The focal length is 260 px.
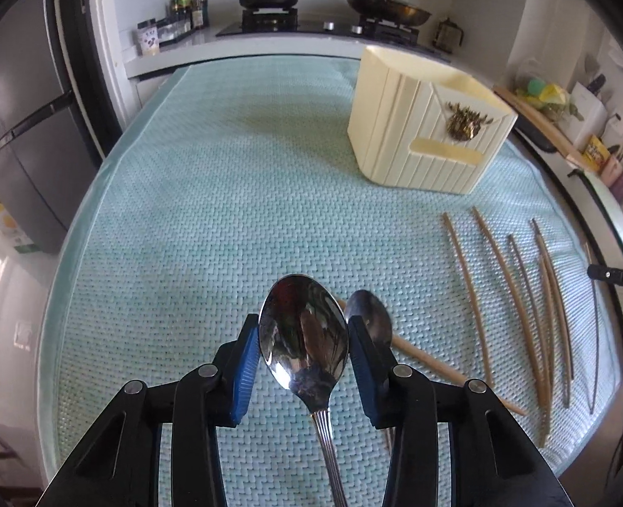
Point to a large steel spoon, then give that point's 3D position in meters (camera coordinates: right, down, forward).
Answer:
[303, 333], at (-0.003, 0.034, 0.105)

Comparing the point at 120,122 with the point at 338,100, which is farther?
the point at 120,122

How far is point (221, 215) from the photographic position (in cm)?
22.6

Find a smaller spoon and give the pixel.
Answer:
(371,321)

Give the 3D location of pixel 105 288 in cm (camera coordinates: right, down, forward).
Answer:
(-18.3, 3.0, 17.3)

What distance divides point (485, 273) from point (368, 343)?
0.20 metres

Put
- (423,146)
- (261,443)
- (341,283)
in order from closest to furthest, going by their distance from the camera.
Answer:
(261,443), (341,283), (423,146)

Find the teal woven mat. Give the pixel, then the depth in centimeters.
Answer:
(206, 214), 22.5 centimeters

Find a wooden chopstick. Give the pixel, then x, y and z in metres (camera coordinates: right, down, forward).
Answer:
(430, 362), at (0.091, 0.082, 0.168)

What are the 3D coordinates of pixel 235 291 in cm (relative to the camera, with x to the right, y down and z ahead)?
(-5.8, 2.9, 18.8)

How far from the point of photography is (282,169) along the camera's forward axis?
0.27 meters

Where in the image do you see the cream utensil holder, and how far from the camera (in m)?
(426, 139), 0.214 m

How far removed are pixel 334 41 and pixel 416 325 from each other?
68.2 centimetres

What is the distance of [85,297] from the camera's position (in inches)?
6.47

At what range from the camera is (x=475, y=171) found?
0.797ft

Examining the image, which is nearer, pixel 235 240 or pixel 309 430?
pixel 309 430

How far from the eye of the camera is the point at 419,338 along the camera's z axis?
0.590ft

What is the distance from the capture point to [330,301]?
0.368ft

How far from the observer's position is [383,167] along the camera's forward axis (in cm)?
24.6

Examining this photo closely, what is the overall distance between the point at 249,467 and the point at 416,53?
943 mm

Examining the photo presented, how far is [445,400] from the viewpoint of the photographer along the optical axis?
0.07 meters

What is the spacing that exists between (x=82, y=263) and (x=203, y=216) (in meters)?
0.14
